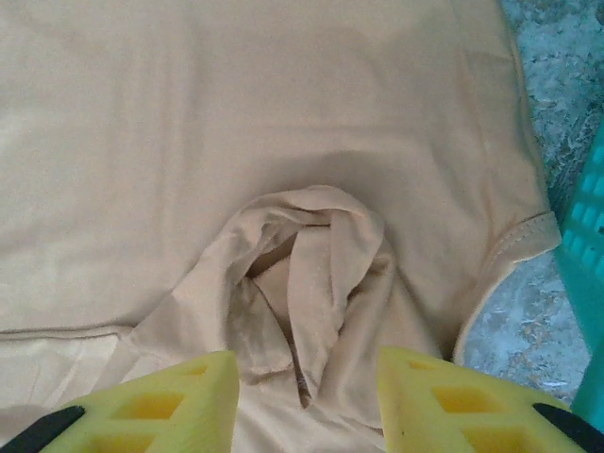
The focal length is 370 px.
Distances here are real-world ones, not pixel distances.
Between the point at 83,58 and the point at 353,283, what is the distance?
0.556 feet

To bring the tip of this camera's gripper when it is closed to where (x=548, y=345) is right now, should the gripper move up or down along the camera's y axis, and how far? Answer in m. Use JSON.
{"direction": "down", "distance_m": 0.019}

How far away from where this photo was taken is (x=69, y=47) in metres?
0.18

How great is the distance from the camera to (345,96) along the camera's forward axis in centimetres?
16.0

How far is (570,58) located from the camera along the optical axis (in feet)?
0.46

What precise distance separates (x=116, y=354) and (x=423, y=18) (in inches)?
9.29

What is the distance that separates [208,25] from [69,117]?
0.09 meters

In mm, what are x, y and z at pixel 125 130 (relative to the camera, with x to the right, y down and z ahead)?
(-89, -48, 183)

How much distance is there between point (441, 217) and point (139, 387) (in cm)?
13.6

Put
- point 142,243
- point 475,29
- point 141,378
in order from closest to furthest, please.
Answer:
point 141,378, point 475,29, point 142,243

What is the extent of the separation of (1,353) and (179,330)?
5.45 inches

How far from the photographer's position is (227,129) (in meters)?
0.17

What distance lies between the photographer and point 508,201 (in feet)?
0.52

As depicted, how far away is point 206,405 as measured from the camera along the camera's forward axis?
67 mm

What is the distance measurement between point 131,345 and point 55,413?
155 millimetres

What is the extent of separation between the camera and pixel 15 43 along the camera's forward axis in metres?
0.18

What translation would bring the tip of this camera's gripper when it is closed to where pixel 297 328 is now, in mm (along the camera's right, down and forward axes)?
(-4, 11, 76)

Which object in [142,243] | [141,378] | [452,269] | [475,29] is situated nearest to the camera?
[141,378]

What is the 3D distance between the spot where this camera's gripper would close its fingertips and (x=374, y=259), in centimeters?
8.5

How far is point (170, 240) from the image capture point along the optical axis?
0.19m

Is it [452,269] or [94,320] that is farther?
[94,320]

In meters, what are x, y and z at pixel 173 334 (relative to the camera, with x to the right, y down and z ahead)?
(-0.069, 0.057, 0.194)

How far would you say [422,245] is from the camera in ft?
0.55

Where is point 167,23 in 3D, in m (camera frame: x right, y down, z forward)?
(-0.062, -0.093, 0.167)

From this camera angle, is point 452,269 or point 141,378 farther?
point 452,269

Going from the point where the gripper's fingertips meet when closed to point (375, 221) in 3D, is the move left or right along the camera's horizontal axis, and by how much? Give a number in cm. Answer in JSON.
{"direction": "right", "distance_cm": 3.0}

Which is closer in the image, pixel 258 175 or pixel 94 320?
pixel 258 175
